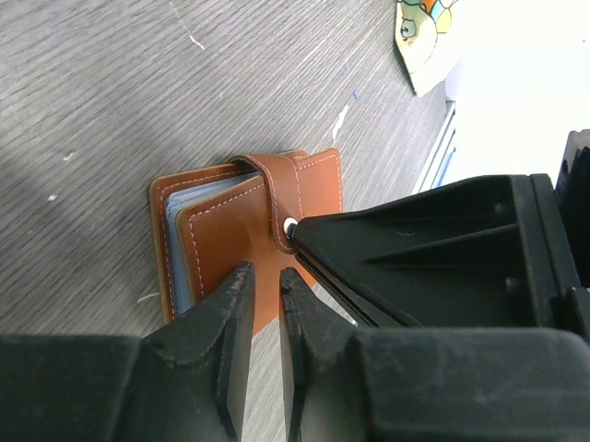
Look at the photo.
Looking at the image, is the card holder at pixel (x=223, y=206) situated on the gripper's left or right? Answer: Left, that's it.
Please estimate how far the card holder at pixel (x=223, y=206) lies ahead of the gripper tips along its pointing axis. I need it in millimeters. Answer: 13 mm from the fingertips.
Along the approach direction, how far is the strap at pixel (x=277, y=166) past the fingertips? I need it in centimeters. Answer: 4.3 cm ahead.
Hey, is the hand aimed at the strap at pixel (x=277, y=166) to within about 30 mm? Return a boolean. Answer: true
